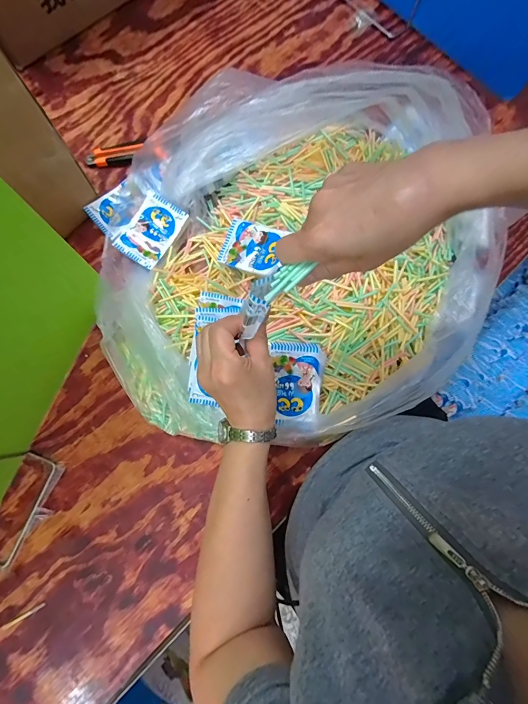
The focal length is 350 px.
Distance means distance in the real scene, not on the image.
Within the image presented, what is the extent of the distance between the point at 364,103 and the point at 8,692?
943 millimetres

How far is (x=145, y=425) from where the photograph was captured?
526mm

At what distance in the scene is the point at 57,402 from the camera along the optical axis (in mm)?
526

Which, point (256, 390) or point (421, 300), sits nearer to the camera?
point (256, 390)

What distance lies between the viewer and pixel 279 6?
27.62 inches

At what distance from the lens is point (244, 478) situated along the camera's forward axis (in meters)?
0.33

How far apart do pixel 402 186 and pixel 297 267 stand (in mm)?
93

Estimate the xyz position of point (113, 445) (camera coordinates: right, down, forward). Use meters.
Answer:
(-0.224, 0.138, 0.520)

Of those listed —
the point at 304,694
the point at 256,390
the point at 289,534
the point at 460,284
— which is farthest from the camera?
the point at 460,284

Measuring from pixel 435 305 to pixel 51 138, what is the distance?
568mm

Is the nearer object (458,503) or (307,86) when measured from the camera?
(458,503)

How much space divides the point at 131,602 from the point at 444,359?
53.3cm

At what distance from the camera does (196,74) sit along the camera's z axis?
0.66m

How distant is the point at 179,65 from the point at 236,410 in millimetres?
706

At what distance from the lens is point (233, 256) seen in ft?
1.66

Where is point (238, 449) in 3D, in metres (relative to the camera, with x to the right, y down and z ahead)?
(-0.024, 0.092, 0.332)

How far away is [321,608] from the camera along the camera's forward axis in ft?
0.76

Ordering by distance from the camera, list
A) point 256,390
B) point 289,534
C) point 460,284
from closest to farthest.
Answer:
1. point 256,390
2. point 289,534
3. point 460,284

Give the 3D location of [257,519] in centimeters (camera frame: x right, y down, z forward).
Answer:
(-0.6, 15.7, 32.7)

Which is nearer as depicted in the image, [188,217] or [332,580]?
[332,580]

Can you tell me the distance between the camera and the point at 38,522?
494 mm

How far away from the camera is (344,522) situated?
0.26 metres

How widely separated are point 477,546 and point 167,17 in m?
0.97
